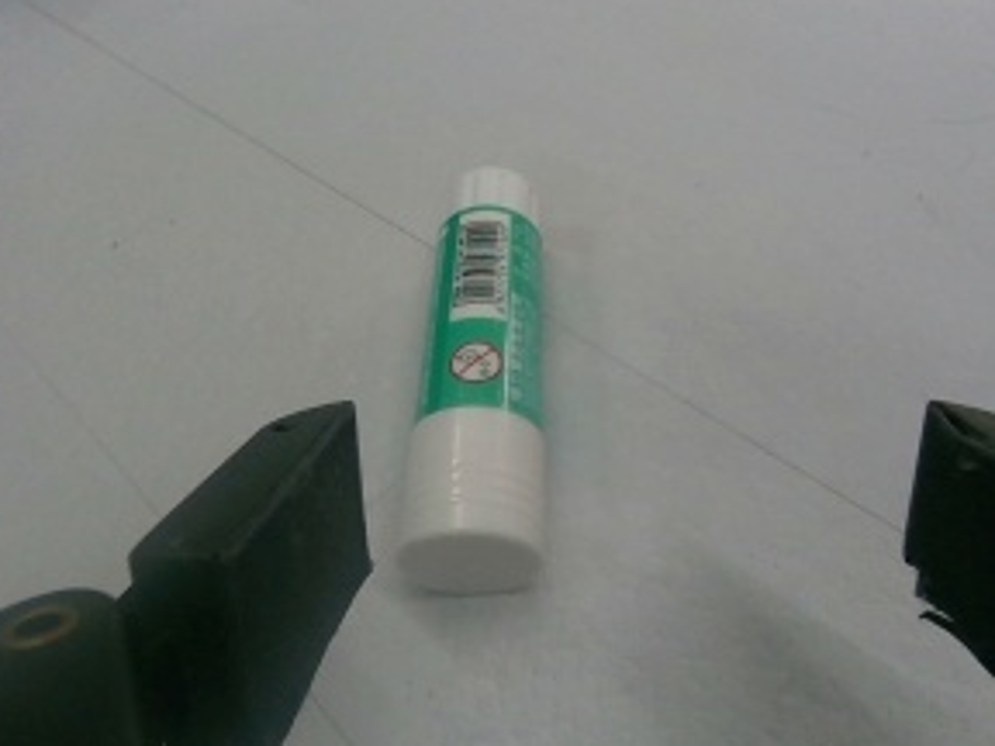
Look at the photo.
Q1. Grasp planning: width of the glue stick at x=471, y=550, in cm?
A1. 2.2 centimetres.

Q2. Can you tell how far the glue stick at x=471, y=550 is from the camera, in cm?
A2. 12.7 centimetres.

